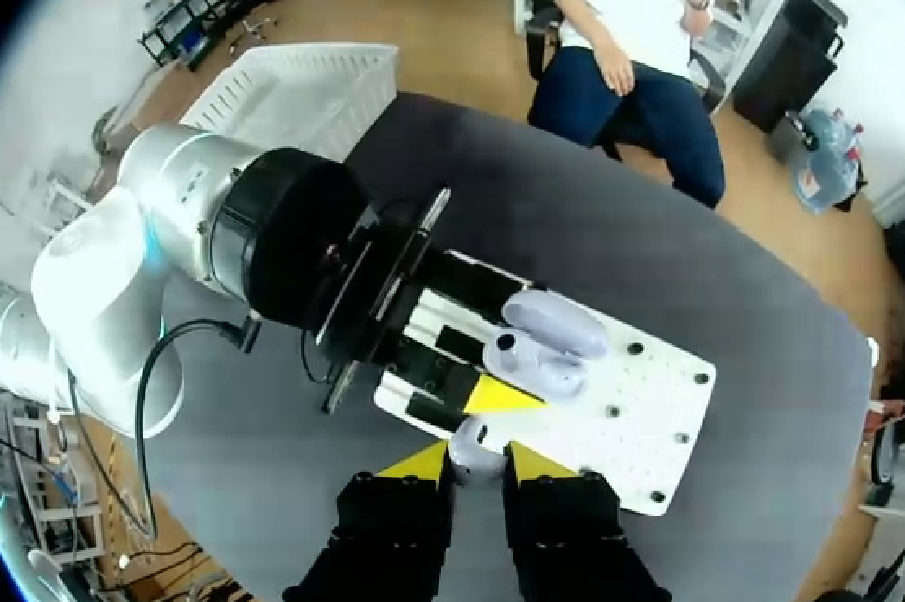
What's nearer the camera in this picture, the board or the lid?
the lid
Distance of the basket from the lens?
0.390 m
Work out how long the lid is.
0.047 m
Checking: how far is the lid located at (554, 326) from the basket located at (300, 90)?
0.552 m
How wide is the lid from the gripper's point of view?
0.021 m
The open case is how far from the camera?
0.147 m
